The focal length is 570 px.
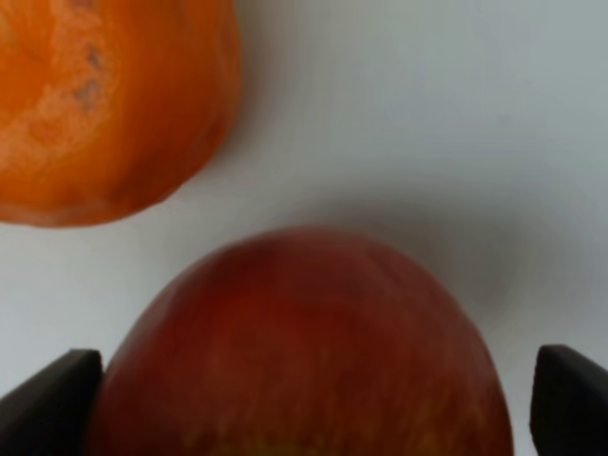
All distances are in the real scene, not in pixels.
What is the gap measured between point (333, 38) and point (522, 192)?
6.0cm

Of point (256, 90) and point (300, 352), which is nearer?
point (300, 352)

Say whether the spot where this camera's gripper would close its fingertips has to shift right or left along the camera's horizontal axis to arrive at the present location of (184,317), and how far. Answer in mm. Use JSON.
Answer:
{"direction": "left", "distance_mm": 24}

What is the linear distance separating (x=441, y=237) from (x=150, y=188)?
78mm

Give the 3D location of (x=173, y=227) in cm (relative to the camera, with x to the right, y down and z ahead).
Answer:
(-3.5, -0.1, 15.5)

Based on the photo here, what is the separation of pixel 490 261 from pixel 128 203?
0.093m

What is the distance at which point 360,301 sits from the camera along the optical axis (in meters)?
0.092

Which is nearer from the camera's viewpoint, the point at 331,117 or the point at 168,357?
the point at 168,357

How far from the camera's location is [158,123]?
0.095m

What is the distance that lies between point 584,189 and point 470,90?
38 millimetres

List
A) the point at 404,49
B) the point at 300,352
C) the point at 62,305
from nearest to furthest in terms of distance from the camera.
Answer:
the point at 300,352
the point at 404,49
the point at 62,305

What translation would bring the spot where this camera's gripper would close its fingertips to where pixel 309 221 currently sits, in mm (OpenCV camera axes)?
(-3, -33, 31)

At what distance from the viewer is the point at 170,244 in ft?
0.512

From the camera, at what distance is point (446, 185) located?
146 mm

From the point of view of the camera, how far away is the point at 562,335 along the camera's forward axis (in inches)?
6.00

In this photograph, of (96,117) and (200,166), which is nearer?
(96,117)

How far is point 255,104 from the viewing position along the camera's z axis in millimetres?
145

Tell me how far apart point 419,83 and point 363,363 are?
81 millimetres

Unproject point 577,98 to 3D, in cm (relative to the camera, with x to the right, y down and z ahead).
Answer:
(6.5, -3.2, 13.8)

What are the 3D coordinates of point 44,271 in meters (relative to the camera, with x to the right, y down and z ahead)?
(-0.073, 0.011, 0.161)

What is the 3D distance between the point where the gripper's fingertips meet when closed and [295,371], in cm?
3.8

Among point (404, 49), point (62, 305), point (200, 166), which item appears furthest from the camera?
point (62, 305)

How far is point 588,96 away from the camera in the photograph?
138 millimetres

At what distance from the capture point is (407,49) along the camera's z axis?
0.455 ft

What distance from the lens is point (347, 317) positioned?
90 millimetres

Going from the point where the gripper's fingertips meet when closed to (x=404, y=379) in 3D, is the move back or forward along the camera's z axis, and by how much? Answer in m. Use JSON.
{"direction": "back", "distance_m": 0.034}

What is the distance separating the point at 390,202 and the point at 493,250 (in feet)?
0.096
